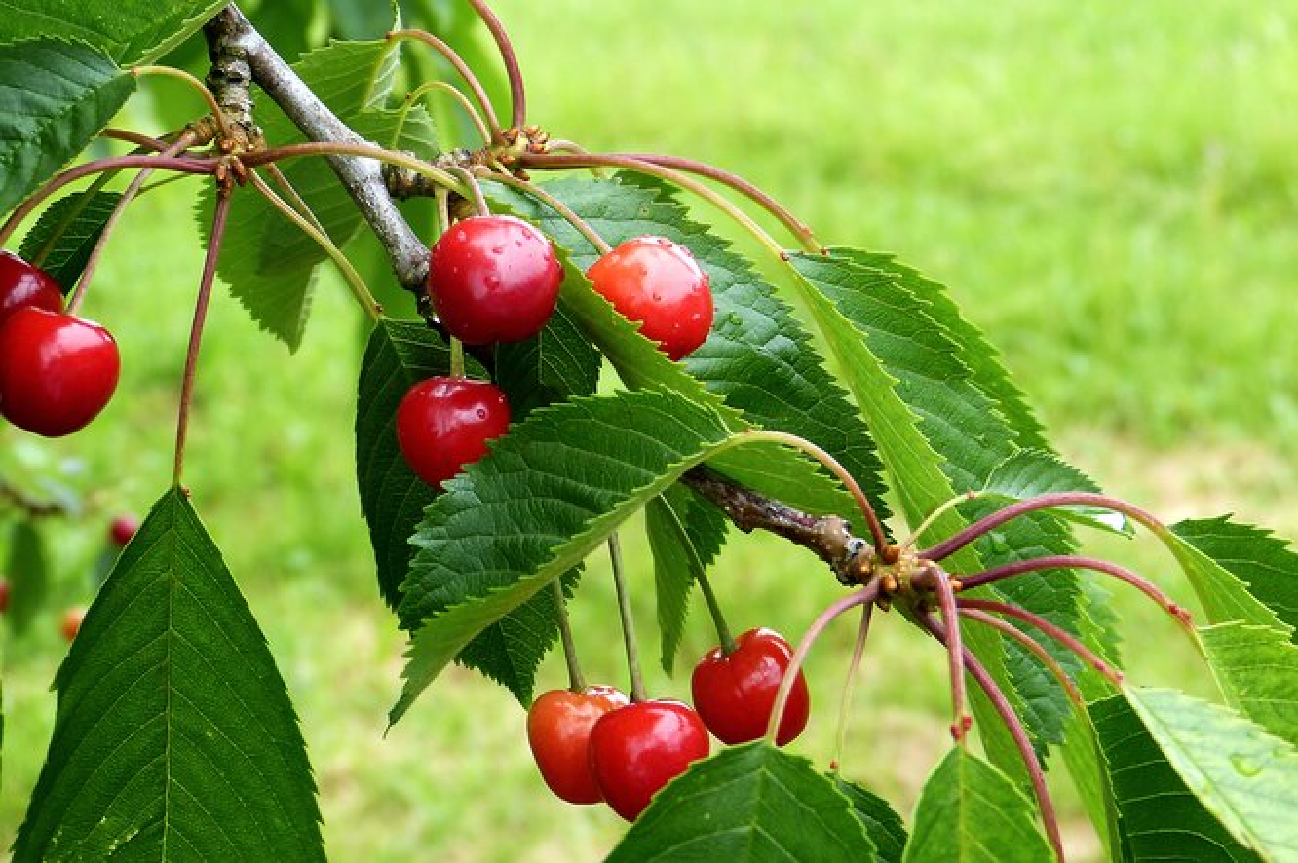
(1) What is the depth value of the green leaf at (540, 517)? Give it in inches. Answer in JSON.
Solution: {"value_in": 15.2}
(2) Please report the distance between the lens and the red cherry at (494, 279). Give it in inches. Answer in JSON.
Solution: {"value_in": 15.4}
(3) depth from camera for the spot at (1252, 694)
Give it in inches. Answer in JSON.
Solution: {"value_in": 15.1}
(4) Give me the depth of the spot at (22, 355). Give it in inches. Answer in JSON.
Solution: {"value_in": 15.5}
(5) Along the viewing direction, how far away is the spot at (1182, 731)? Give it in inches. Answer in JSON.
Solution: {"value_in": 14.3}
